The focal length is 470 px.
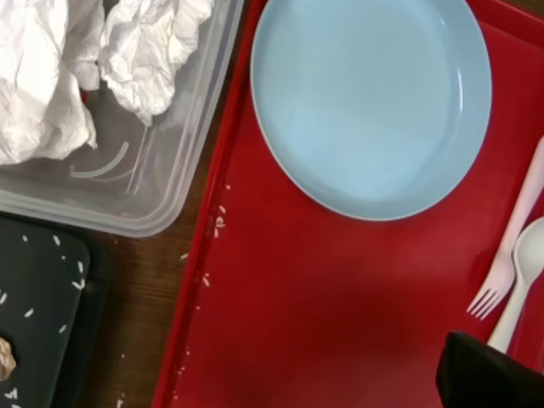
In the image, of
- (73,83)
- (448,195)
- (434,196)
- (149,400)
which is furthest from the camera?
(448,195)

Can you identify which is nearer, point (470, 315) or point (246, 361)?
point (246, 361)

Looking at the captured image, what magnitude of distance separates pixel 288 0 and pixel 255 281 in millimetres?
187

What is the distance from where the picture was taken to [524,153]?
0.395 metres

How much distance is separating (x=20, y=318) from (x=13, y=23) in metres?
0.162

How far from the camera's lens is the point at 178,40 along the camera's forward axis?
0.214 meters

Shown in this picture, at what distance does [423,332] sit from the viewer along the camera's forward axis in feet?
1.189

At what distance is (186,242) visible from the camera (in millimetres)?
293

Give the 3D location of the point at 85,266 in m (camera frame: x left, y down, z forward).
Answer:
(0.112, 0.038, 0.267)

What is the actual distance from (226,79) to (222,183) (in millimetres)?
67

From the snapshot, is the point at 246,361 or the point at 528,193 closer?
the point at 246,361

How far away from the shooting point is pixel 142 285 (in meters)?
0.284

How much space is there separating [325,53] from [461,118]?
0.114 metres

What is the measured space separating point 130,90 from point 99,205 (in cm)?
7.0

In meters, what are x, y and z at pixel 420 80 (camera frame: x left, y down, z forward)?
(-0.107, -0.090, 0.351)

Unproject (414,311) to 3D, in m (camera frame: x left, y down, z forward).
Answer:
(-0.104, 0.079, 0.359)

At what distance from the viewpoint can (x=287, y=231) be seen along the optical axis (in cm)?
31.7

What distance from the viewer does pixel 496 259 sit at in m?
0.376

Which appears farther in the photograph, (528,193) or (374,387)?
(528,193)

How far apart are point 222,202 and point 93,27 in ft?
0.423

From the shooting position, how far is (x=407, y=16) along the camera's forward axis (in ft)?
1.130

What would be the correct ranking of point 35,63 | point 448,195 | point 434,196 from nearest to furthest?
point 35,63 < point 434,196 < point 448,195

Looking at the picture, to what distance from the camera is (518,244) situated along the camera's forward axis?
1.264ft
